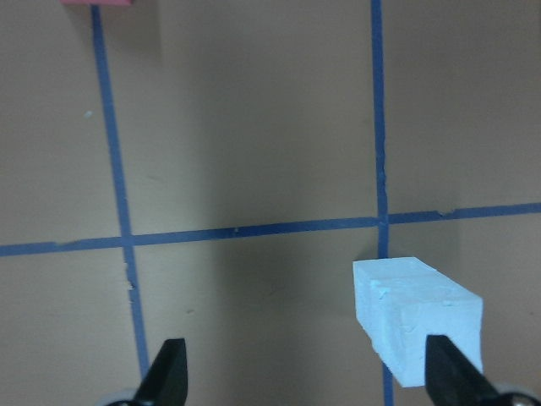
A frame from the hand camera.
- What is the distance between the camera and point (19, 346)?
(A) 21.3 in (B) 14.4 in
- B
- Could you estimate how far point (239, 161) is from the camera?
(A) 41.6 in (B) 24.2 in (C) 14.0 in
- C
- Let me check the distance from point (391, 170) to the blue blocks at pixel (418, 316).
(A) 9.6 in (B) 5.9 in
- B
